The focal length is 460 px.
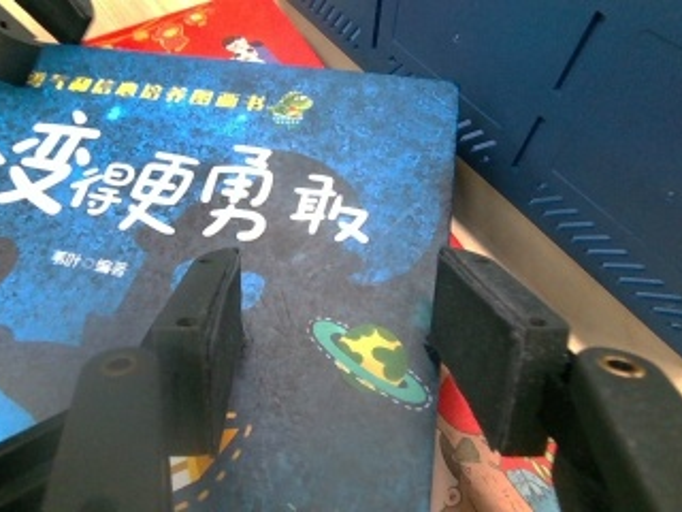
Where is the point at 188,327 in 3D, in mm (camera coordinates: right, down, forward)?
(-22, 10, 66)

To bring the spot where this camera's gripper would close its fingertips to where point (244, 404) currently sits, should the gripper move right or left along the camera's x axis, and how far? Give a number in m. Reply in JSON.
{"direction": "left", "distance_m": 0.018}

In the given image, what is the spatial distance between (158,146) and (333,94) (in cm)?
6.0

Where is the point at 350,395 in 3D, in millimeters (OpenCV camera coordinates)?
(2, 31, 104)

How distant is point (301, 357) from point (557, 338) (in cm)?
5.7

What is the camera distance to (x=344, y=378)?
0.348 feet

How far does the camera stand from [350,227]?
0.421 feet

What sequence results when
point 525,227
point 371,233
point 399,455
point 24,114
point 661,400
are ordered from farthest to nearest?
point 525,227 > point 24,114 > point 371,233 > point 399,455 > point 661,400

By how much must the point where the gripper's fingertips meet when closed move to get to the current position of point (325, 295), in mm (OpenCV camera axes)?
(-2, 4, 4)

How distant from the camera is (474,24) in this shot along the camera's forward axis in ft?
0.516

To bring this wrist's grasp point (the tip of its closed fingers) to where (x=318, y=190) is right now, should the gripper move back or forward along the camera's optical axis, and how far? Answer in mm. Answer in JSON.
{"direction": "forward", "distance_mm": 22}

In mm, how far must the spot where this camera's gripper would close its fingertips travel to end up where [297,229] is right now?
22

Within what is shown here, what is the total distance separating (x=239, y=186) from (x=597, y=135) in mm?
105

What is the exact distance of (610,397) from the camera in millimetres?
62

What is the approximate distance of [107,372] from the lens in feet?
0.196

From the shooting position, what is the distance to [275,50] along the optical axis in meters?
0.191

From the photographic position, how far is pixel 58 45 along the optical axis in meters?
0.166

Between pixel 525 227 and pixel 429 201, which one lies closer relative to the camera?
pixel 429 201

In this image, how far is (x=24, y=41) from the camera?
14.3cm

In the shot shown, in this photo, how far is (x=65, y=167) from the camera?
13.7cm

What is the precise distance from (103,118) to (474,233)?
5.45 inches

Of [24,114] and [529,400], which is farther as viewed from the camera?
[24,114]

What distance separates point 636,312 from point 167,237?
150 millimetres

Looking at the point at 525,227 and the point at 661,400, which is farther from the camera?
the point at 525,227

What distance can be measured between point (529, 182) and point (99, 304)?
0.147 m

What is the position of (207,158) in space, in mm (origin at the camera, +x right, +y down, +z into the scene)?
(-41, -30, 140)

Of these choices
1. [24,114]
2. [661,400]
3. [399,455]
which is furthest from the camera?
[24,114]
